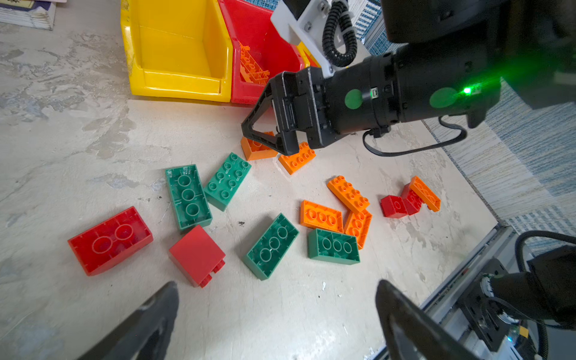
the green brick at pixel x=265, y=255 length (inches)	3
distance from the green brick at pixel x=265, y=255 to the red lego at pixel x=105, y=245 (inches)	6
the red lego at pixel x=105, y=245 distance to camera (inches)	7
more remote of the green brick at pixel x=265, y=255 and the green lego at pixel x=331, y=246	green lego
